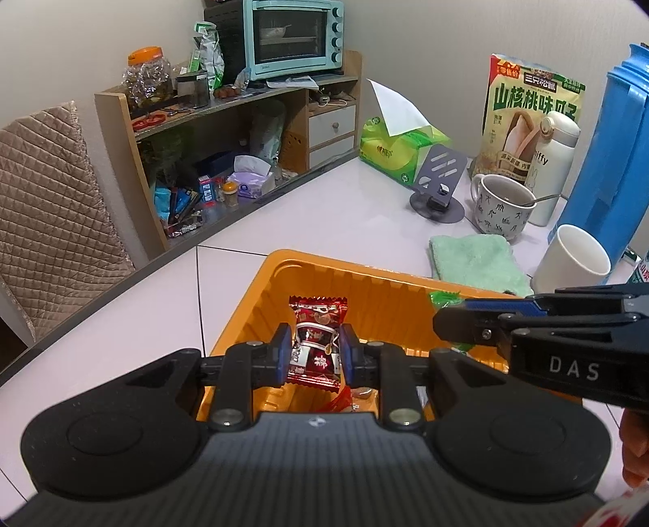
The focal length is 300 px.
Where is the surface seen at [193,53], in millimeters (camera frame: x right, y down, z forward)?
(-442, -723, 836)

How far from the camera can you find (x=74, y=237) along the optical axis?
66.7 cm

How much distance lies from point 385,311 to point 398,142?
313 mm

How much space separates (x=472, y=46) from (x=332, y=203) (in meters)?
0.815

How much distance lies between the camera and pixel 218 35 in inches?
29.79

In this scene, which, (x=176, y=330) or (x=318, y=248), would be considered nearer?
(x=176, y=330)

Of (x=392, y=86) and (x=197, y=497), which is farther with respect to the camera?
(x=392, y=86)

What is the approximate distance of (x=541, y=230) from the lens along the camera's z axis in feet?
1.310

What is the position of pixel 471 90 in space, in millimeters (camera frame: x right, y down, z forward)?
(518, -556, 808)

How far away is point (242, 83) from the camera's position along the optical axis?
0.827 meters

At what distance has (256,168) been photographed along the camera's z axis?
0.977 metres

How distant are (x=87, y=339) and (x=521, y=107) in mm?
688

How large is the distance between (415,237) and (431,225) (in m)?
0.044

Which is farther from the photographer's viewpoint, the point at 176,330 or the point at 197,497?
the point at 176,330

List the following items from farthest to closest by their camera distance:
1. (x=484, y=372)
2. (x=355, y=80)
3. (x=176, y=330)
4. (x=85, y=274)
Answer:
1. (x=355, y=80)
2. (x=85, y=274)
3. (x=176, y=330)
4. (x=484, y=372)

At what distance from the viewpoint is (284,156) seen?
1109 mm

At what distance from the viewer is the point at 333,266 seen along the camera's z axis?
0.247 meters

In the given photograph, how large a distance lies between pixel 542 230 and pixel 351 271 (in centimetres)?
38.8

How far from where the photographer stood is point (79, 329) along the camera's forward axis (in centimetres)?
25.8

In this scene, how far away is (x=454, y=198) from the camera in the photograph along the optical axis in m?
0.455

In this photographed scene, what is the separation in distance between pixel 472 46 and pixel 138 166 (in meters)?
1.046

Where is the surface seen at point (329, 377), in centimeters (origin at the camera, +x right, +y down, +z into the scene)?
(0.6, 6.0, 14.2)

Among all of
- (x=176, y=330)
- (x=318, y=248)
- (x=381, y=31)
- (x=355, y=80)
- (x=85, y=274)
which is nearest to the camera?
(x=176, y=330)
